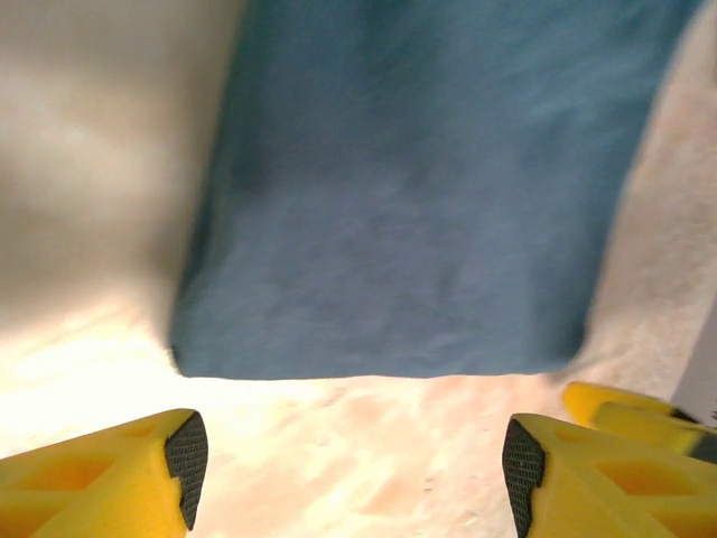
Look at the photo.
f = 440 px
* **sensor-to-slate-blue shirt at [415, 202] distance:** 15.3 cm.
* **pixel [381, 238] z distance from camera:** 15.1 cm.
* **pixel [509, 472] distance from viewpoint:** 9.2 cm.
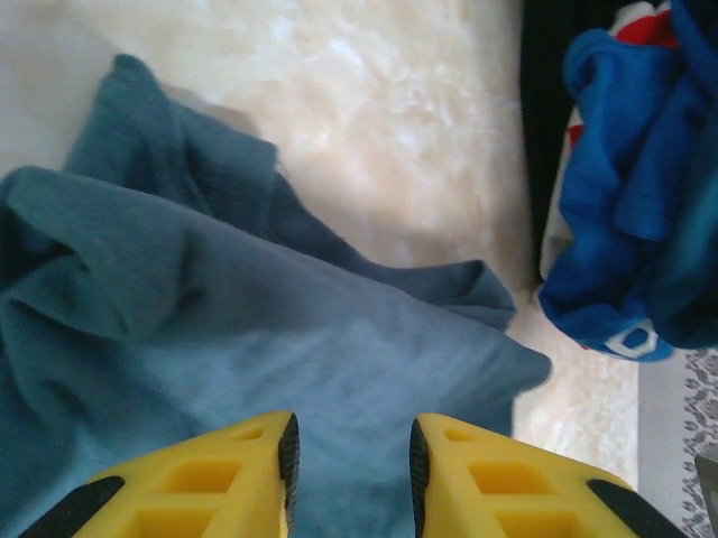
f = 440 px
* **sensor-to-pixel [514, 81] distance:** 29.0 cm.
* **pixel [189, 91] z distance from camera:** 14.1 cm.
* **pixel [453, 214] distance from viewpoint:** 24.8 cm.
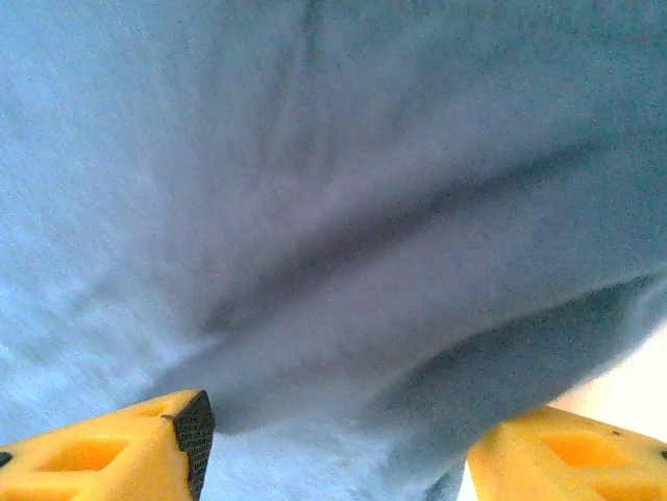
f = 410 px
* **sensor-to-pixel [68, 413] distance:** 13.1 cm.
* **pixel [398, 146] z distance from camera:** 8.9 cm.
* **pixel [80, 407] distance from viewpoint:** 13.0 cm.
